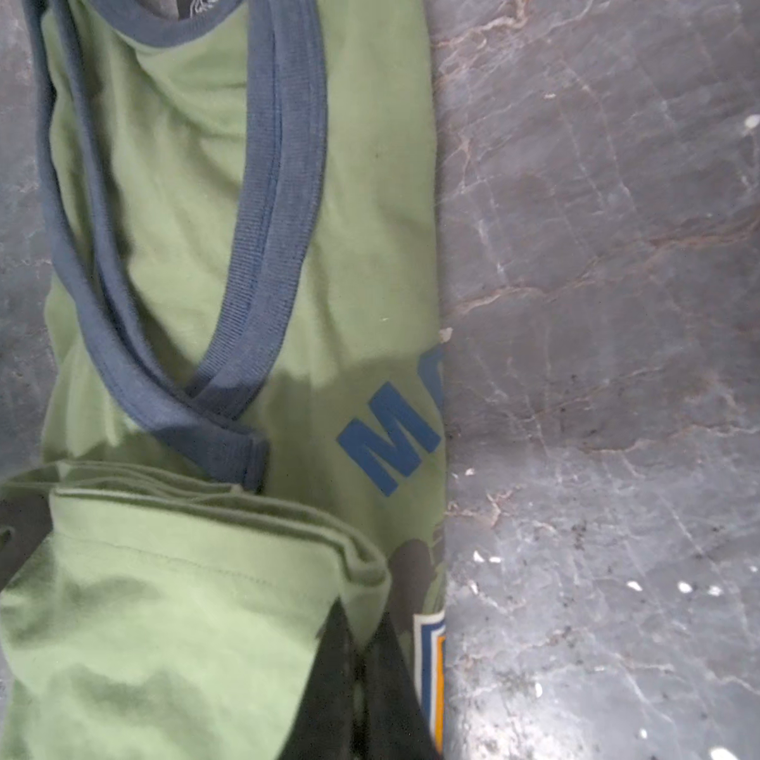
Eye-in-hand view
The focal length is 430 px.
the grey-trimmed straps at (289, 165) in-plane TCP correction: 2.7 cm left, then 8.3 cm up
fingertip approach distance the grey-trimmed straps at (289, 165): 11.5 cm
